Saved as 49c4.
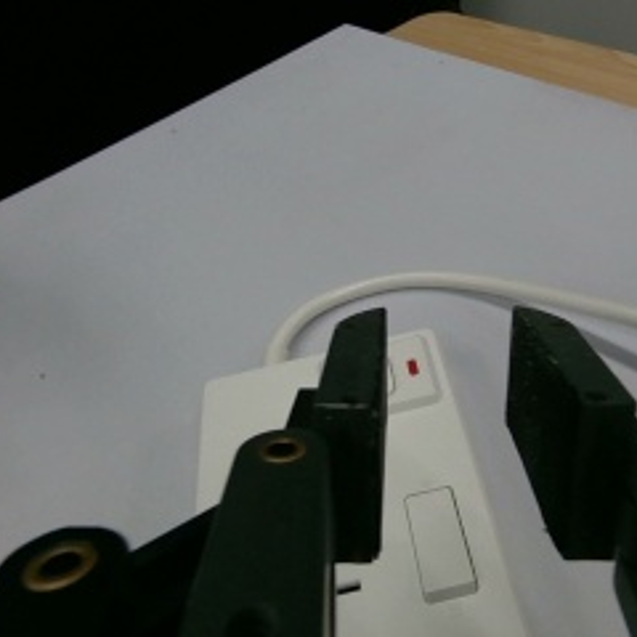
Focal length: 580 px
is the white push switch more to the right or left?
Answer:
Right
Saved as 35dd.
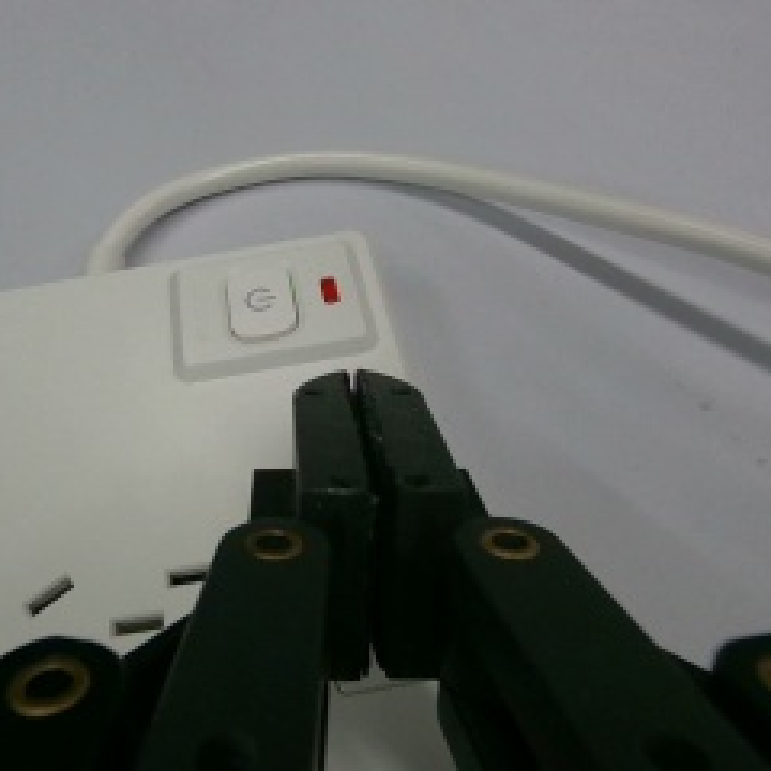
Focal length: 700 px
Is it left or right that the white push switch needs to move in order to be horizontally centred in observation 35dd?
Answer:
Right
